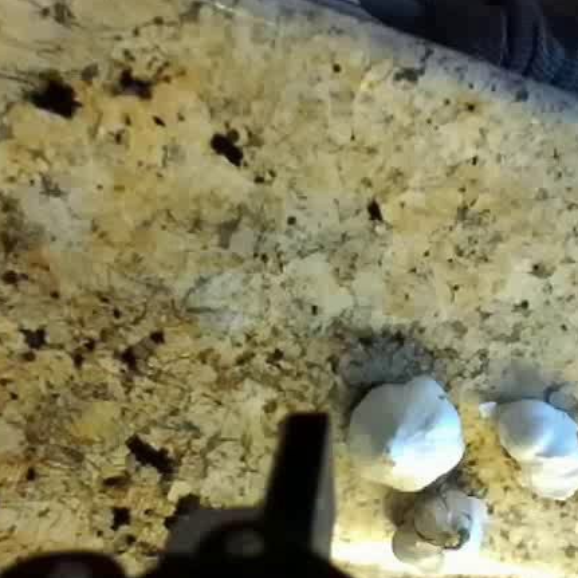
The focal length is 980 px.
Verify: width of the garlic bulb at x=405, y=421 > 0.92 inches? (yes/no) yes
the depth at the garlic bulb at x=405, y=421 in inches? Digits only. 19.9
